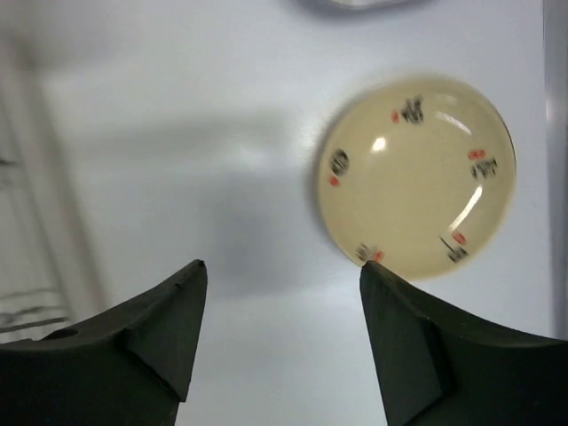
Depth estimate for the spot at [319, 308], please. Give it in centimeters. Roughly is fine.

Roughly 30 cm.

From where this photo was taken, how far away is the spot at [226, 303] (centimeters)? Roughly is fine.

Close to 29 cm.

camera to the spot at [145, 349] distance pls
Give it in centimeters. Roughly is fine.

8 cm or so.

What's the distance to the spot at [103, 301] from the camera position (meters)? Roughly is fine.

Around 0.28 m.

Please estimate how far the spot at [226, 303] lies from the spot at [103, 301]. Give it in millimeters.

98 mm

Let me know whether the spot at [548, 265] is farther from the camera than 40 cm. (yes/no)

no

